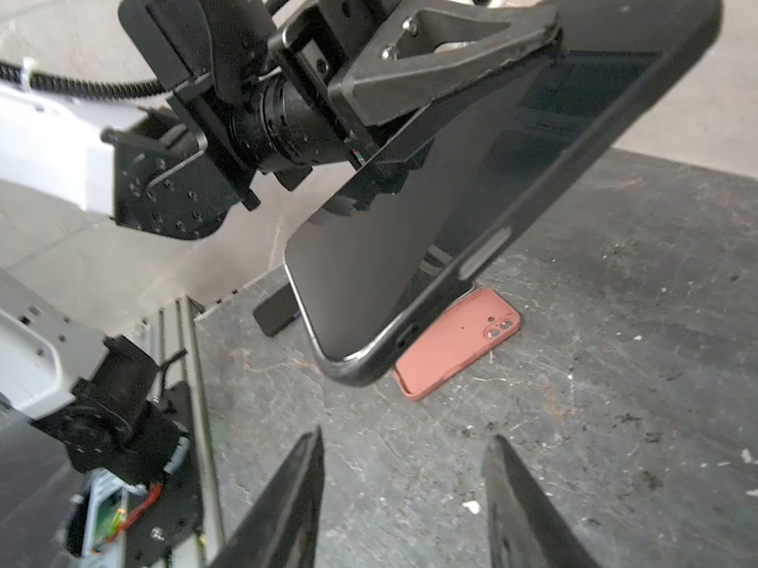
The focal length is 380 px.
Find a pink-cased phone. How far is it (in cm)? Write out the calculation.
Pixel: (457, 342)
Edges: (397, 378), (506, 302)
Size in the image = sqrt((506 - 397)**2 + (378 - 302)**2) = 133 px
Real size ~ 15.1 cm
Distance = focal length * real size / size in the image = 380 * 15.1 / 133 = 43.1 cm
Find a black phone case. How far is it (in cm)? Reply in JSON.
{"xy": [484, 256], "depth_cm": 9.9}
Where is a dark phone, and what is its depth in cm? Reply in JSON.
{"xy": [276, 315], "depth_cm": 55.1}
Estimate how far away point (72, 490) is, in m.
0.43
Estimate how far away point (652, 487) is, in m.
0.28
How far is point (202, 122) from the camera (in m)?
0.22
